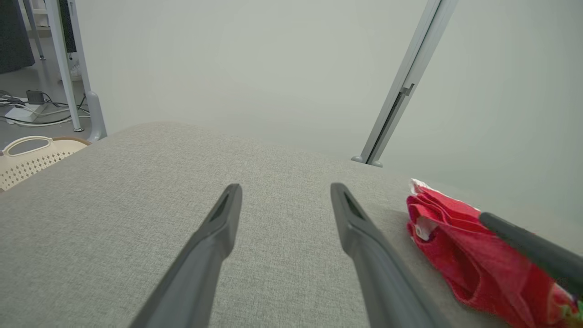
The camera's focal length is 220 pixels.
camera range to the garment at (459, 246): 20.5cm
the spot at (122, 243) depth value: 19.7cm
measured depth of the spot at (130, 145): 34.0cm
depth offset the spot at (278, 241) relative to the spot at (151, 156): -8.8cm
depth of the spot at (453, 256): 22.2cm
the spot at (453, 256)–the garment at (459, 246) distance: 2.4cm
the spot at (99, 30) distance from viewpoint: 65.6cm
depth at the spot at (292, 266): 20.9cm
